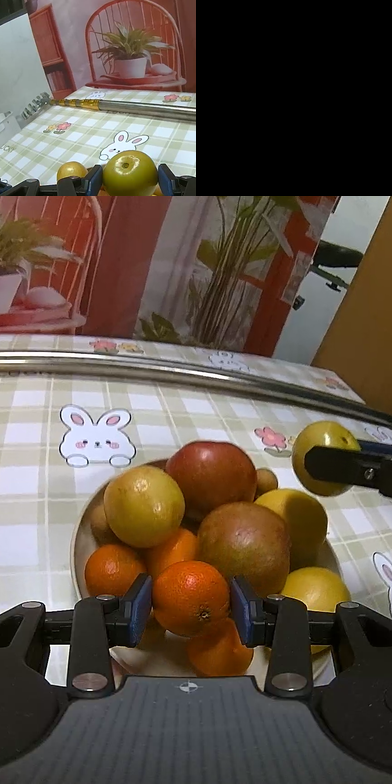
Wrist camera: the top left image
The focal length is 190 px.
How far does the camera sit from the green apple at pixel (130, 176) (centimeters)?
11.3cm
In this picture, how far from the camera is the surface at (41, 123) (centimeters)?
59.5cm
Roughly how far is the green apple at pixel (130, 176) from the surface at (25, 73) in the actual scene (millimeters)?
1515mm
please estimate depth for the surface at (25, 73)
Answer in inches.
58.1in
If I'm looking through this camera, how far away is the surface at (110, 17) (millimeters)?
747mm
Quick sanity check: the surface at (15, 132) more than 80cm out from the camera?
yep
